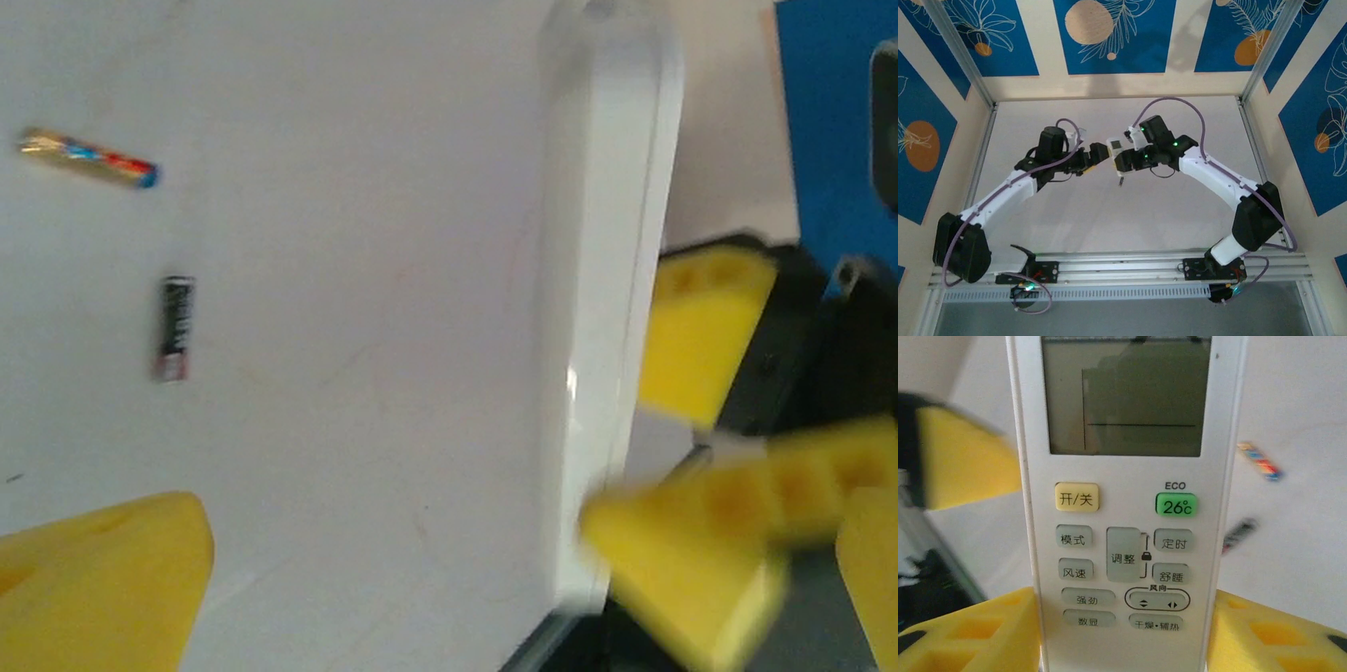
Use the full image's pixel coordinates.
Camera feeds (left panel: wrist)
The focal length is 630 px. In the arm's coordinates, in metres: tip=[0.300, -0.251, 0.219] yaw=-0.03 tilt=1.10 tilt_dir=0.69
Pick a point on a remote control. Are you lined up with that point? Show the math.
Remote control: at (606, 303)
Going straight down, the gripper lands at: (18, 462)
Error right in the image ≈ 0.005 m
Error up in the image ≈ 0.032 m
Image right, in the arm's axes = (cos(yaw), sin(yaw)) = (cos(-0.03), sin(-0.03)) = (1.000, -0.030)
Image up, in the arm's axes = (-sin(yaw), cos(yaw)) = (0.030, 1.000)
Move = error right · image right + error up · image up = 0.005 · (1.000, -0.030) + 0.032 · (0.030, 1.000) = (0.006, 0.032) m
Goal = tip + move = (0.300, -0.251) + (0.006, 0.032) = (0.306, -0.219) m
Distance to move = √(0.006² + 0.032²) = 0.033 m
Lined up (within 0.02 m)? 0.033 ≥ 0.02, so no
